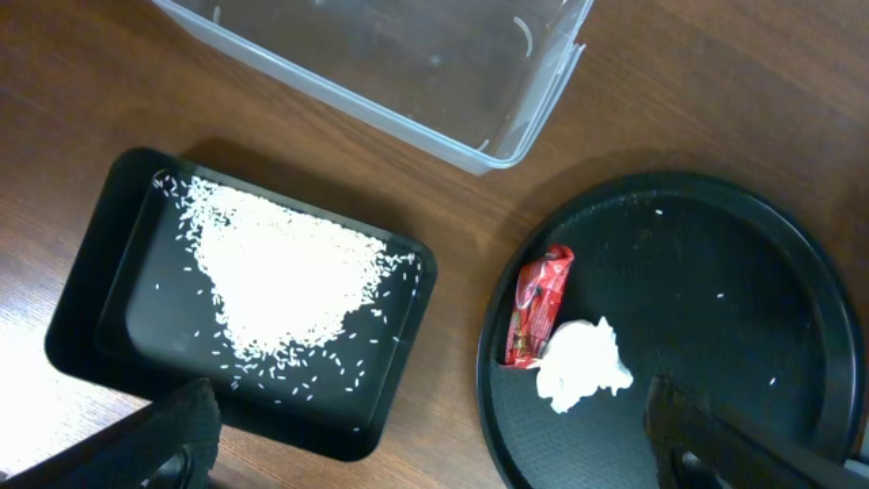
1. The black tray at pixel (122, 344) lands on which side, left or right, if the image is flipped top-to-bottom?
Left
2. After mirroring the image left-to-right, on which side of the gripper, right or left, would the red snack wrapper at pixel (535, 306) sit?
Left
